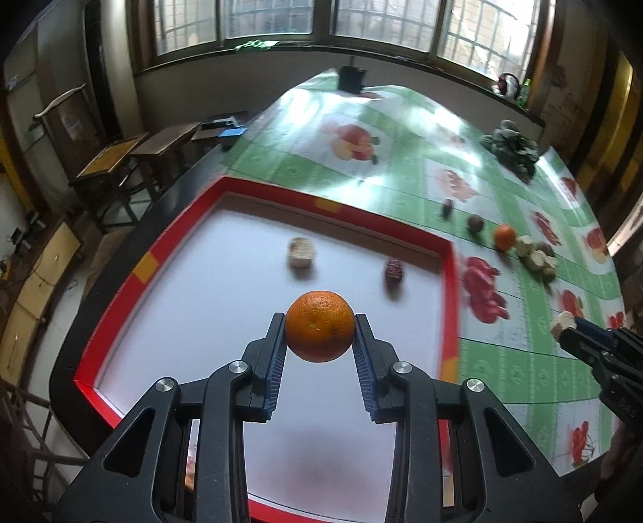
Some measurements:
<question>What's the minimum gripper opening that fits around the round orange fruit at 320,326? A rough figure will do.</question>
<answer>My estimate is 3 centimetres.</answer>
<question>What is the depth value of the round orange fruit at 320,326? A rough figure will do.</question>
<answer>It's about 10 centimetres away.</answer>
